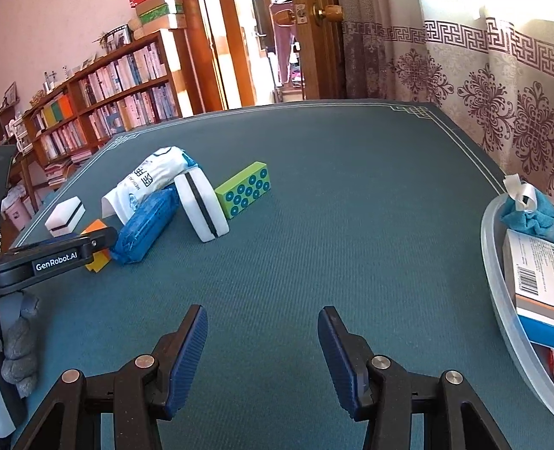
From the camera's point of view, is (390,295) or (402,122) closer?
(390,295)

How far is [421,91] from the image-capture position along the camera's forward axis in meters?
0.627

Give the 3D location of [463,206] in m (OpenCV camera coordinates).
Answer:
(0.188, -0.022, 0.216)

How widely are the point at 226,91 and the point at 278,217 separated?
1.422 metres

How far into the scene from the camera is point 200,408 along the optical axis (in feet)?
0.391

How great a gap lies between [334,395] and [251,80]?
2.579 m

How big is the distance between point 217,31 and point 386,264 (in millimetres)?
1571

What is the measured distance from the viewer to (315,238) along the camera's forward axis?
0.211 m

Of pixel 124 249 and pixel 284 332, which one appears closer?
pixel 284 332

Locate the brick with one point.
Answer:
(96, 262)

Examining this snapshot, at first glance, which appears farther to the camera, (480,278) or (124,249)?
(124,249)

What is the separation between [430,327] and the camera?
0.138 metres

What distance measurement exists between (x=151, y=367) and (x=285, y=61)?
9.373 ft

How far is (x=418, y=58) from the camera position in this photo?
1.867ft

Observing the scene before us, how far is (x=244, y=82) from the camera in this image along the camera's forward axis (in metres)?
2.159

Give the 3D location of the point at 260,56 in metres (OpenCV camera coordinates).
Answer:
(-0.160, -1.905, 2.523)

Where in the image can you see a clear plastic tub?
(492,286)

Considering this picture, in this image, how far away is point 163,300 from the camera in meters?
0.181

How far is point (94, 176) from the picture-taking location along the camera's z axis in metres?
0.400
